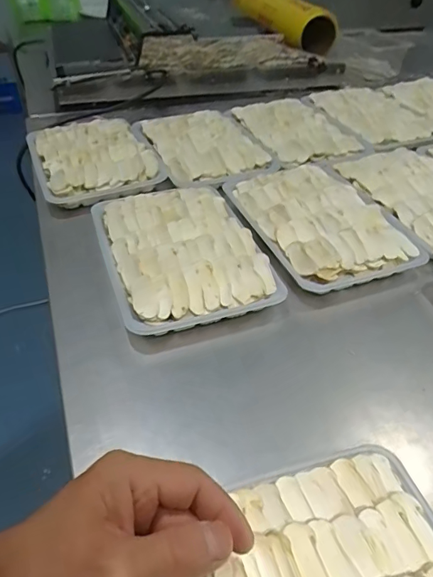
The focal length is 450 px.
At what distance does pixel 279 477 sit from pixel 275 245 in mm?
276

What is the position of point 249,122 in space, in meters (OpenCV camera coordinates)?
(0.056, -0.283, 0.767)

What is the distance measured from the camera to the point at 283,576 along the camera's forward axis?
25.9 centimetres

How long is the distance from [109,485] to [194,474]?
4.1cm

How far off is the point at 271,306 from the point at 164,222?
0.166 metres

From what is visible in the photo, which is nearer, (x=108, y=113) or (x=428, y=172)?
(x=428, y=172)

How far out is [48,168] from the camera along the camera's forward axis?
0.616 meters

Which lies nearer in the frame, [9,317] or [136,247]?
[136,247]

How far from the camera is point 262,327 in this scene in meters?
0.438

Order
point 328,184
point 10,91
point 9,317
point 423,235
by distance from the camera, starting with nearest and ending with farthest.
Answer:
point 423,235, point 328,184, point 9,317, point 10,91

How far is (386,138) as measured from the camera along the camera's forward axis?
714 mm

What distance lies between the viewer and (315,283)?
0.468 metres

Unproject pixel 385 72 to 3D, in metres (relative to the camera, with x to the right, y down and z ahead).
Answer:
(0.400, -0.512, 1.063)

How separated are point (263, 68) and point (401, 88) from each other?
32.5cm

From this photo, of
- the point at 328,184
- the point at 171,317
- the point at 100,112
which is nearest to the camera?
the point at 171,317

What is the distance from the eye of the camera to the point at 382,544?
0.891 ft

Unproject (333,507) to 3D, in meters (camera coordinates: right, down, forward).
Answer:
(0.075, 0.141, 0.290)

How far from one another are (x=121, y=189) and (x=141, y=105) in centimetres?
33.0

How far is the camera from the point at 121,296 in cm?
42.7

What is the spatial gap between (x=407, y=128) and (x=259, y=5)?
57.9cm

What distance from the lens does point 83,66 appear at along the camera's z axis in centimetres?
79.4

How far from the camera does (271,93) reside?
96.1cm

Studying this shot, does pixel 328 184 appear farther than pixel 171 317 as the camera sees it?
Yes
